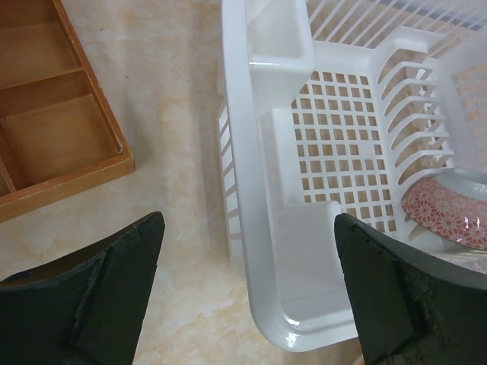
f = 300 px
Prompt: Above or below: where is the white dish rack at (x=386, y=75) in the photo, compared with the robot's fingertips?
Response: above

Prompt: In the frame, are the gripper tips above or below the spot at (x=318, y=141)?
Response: below

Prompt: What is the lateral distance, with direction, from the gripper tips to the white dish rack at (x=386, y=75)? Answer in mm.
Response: right 186 millimeters

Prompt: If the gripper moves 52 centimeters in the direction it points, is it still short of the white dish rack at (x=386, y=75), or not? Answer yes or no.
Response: no

